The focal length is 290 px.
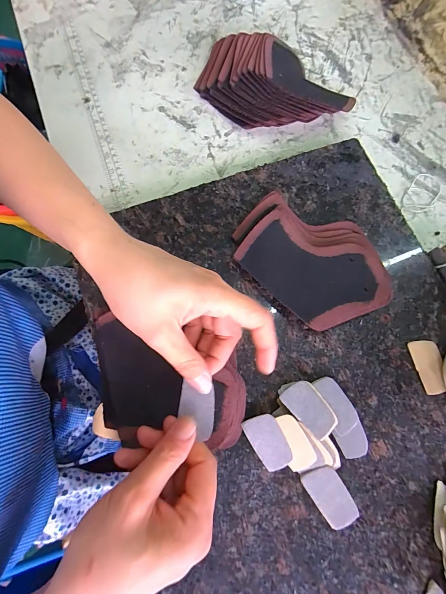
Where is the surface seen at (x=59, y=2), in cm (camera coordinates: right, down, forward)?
(-24.3, -43.7, 42.3)

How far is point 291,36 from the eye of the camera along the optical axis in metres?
0.412

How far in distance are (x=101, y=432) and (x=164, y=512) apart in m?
0.167

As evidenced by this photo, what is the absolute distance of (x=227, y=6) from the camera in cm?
42.6

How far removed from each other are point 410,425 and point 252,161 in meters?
0.335

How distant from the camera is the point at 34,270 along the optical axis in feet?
1.224

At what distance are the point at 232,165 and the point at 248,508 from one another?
0.366m

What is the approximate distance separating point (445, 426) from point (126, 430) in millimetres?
289

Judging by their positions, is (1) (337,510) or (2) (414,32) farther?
(2) (414,32)

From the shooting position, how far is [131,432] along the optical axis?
0.240 metres

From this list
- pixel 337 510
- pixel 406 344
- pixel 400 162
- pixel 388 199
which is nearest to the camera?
pixel 337 510

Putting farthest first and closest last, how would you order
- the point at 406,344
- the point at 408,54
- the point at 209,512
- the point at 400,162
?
the point at 408,54 > the point at 400,162 > the point at 406,344 > the point at 209,512

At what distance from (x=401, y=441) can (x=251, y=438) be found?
5.45 inches

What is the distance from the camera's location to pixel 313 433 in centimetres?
25.0

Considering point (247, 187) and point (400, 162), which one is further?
point (400, 162)

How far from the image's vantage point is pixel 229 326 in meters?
0.230

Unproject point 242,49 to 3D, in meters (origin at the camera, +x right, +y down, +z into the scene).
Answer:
(0.025, -0.320, 0.369)

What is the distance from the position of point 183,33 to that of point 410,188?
386 mm

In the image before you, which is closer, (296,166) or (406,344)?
(406,344)

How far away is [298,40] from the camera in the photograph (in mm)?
412

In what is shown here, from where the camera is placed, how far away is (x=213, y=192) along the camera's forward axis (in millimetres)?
324

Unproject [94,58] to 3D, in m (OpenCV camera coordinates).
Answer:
(-0.181, -0.336, 0.400)

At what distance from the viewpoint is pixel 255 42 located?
1.219 feet
